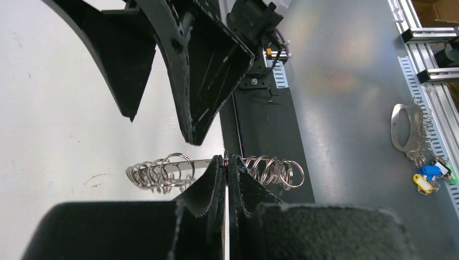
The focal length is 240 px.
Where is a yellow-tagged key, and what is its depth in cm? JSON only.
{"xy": [421, 181], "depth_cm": 52.1}
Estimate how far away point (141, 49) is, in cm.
22.1
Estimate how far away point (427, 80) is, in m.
0.604
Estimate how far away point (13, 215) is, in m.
0.367
